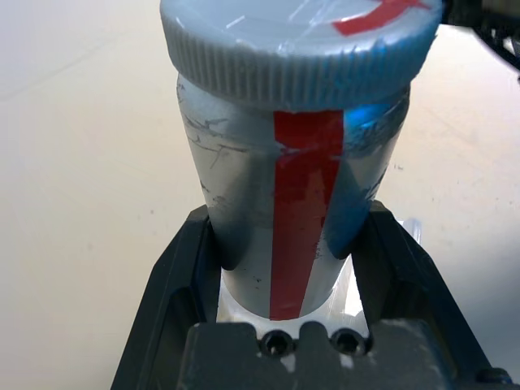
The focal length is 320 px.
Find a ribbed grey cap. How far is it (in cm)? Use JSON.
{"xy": [300, 40], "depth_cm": 5.4}
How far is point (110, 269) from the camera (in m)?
0.21
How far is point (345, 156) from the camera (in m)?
0.07
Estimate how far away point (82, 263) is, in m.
0.21
